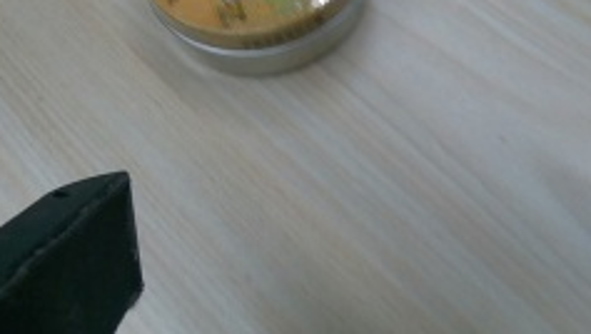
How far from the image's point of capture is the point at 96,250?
81 mm

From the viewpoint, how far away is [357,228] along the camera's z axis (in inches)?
5.88

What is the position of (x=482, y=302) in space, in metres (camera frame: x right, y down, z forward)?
(0.049, 0.036, 0.138)

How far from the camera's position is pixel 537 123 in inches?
5.98

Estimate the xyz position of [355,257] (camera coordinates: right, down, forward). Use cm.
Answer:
(1.7, 2.5, 14.7)

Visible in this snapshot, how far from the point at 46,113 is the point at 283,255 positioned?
8.8cm

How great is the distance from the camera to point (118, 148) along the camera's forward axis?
0.551 feet

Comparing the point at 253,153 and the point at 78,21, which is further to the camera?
the point at 78,21

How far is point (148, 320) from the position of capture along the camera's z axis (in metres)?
0.149

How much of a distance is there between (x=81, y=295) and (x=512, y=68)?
134 millimetres

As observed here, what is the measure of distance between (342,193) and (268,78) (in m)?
0.044

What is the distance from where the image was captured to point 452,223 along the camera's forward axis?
5.75 inches

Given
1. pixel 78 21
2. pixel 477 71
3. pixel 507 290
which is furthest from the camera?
pixel 78 21

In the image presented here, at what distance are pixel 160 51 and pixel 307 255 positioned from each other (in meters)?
0.082

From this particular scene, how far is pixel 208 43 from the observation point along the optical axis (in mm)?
162

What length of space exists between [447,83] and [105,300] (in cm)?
11.5

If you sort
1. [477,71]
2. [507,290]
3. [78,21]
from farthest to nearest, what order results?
[78,21] → [477,71] → [507,290]

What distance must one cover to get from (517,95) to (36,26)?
157 millimetres

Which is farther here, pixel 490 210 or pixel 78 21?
pixel 78 21

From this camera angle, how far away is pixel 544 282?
0.137 metres

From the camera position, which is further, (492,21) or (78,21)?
(78,21)

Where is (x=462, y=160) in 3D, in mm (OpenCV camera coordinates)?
(48, -2, 152)

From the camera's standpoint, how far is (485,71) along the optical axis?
160 millimetres
